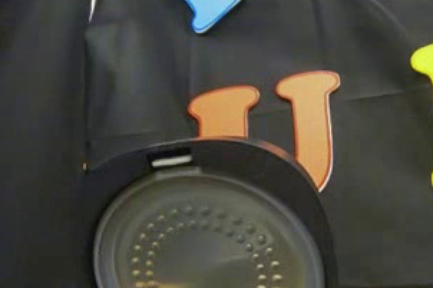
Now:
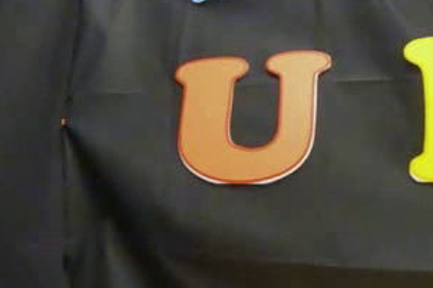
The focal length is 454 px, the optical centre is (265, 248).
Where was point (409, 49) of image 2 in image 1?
[416, 58]
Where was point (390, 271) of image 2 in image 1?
[425, 285]
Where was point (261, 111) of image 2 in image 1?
[278, 137]
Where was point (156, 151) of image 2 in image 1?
hidden
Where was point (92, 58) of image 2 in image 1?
[104, 99]
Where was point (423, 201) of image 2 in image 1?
out of view
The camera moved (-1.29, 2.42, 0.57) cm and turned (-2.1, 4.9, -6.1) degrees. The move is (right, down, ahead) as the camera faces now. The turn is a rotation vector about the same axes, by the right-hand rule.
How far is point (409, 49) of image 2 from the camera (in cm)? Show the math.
Same point in image 1: (416, 58)
Lens distortion: too large to triangulate
Depth by eye ~ 69.0 cm
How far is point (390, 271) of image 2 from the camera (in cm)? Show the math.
Same point in image 1: (425, 285)
Lens distortion: too large to triangulate
Depth by eye ~ 74.1 cm
